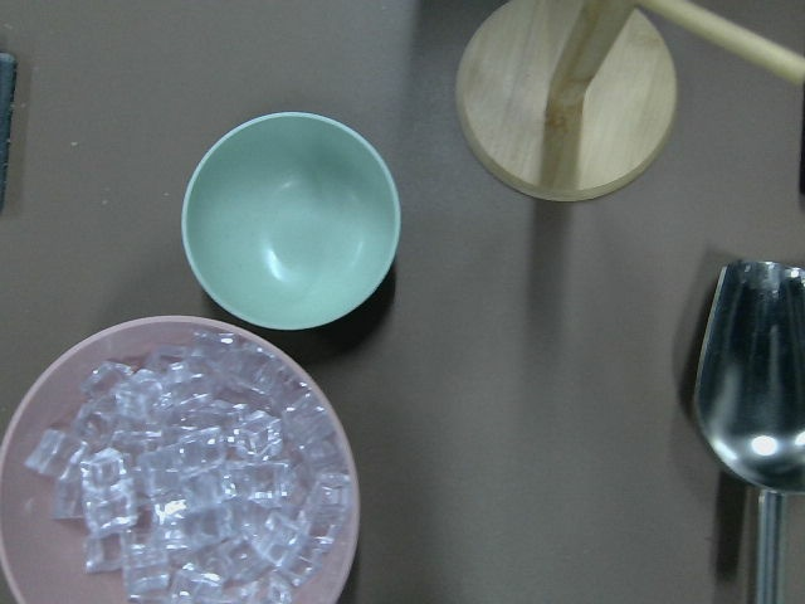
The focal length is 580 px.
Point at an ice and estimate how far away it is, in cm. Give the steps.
Position in the image: (59, 449)
Edge pixels: (43, 474), (69, 435)
Size in the image = sqrt((69 - 43)^2 + (474 - 435)^2) = 47 px
Actual size ≈ 2.8 cm
Depth = focal length * actual size / size in the image = 580 * 2.8 / 47 = 34.6 cm
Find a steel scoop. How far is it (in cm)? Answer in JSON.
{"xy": [750, 380], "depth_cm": 36.3}
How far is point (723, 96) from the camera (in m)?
0.40
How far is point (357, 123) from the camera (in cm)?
41.5
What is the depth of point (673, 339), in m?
0.39
